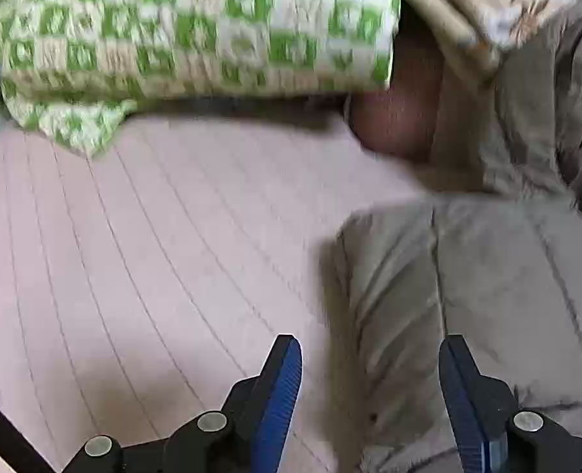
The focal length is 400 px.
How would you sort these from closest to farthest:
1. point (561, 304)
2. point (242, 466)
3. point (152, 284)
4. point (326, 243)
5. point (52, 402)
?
point (242, 466)
point (561, 304)
point (52, 402)
point (152, 284)
point (326, 243)

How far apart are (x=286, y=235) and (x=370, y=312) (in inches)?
5.09

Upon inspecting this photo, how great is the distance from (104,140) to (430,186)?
371mm

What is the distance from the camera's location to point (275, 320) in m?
0.274

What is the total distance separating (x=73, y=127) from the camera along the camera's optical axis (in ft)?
1.340

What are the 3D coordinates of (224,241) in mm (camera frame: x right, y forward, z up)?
(-56, 327, -4)

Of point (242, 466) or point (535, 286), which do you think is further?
point (535, 286)

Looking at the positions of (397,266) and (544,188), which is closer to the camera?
(397,266)

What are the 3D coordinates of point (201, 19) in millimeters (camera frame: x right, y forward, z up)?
(-91, 322, 197)

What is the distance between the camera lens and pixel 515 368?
162 millimetres

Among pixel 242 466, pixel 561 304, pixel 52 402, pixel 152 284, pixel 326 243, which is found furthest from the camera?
pixel 326 243

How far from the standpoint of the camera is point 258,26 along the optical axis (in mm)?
319

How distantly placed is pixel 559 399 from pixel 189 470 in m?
0.173

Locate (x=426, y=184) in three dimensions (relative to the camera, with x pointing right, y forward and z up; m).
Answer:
(0.149, 0.419, 0.059)

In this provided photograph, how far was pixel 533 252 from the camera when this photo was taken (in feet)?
0.723

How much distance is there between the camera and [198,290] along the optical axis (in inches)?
11.40

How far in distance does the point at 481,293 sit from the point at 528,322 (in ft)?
0.105

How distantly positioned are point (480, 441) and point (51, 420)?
0.257 m

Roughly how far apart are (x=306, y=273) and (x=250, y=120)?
8.86 inches

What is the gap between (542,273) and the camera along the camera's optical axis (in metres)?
0.206

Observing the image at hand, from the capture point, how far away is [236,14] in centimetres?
31.5

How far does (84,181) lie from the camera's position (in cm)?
37.5
